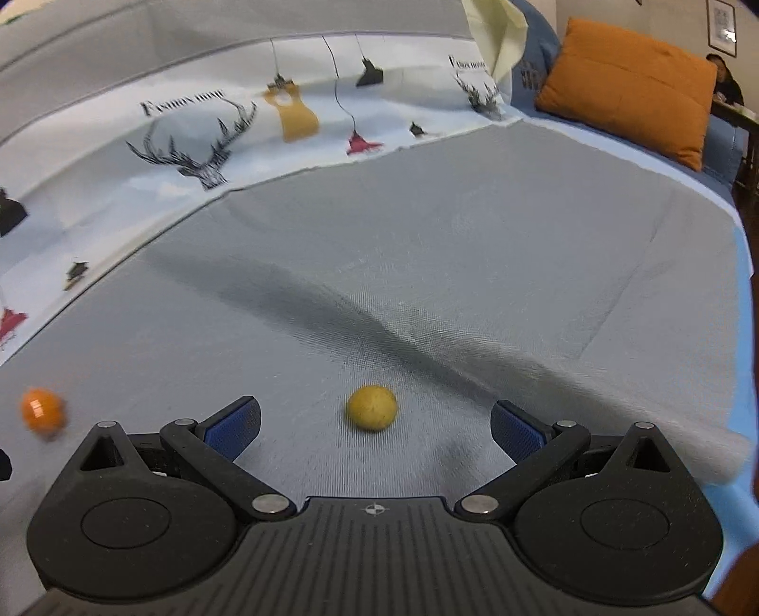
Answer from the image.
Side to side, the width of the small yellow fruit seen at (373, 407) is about twenty-six millimetres.
